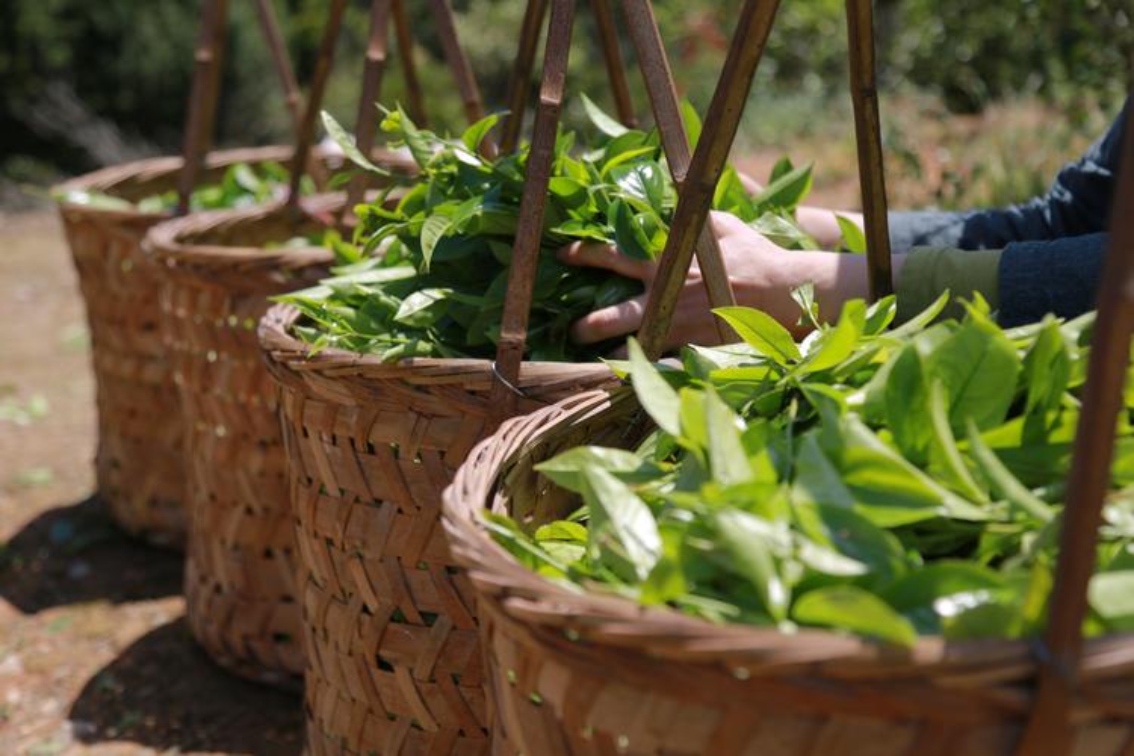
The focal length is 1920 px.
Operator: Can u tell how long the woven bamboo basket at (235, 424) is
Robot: 0.40 m.
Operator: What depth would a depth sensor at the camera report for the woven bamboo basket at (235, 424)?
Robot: 1.61 m.
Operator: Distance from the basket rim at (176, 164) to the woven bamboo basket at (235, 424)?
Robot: 0.66 m.
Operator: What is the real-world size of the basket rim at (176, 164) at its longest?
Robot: 0.40 m.
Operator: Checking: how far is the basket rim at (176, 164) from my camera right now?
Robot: 2.19 m.
